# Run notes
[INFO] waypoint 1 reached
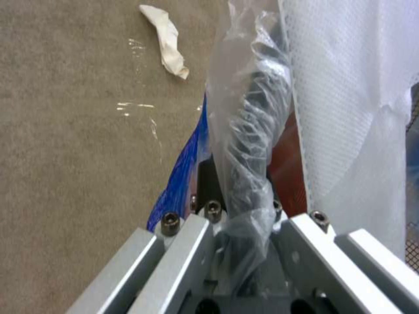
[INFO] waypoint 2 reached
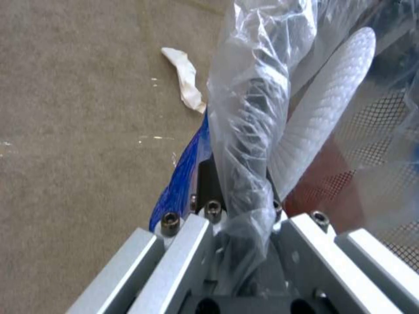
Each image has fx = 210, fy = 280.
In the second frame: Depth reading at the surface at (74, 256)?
It's roughly 391mm from the lens.
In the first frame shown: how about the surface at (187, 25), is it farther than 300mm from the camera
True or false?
true
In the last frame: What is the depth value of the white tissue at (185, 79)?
The white tissue at (185, 79) sits about 686mm away.
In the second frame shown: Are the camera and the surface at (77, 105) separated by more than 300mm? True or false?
true
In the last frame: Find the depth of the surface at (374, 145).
Maybe 189mm.
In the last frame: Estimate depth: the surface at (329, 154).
It's roughly 219mm from the lens.
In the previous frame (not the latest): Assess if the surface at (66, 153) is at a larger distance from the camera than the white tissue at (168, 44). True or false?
false
